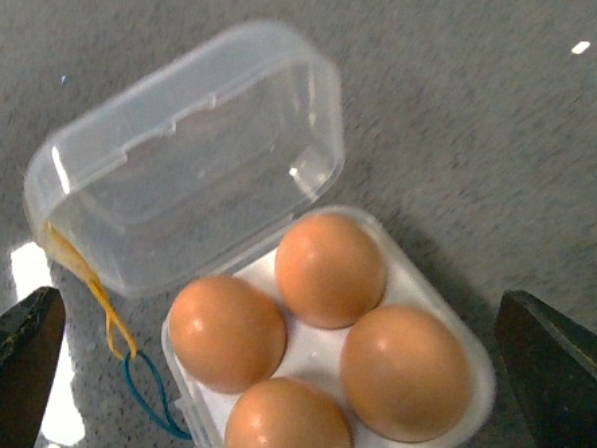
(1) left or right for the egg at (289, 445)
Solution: Right
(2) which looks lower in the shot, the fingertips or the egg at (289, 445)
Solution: The egg at (289, 445)
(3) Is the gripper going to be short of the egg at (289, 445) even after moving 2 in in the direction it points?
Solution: Nope
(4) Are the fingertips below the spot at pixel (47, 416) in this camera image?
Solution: Nope
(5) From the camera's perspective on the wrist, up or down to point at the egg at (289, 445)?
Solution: Down
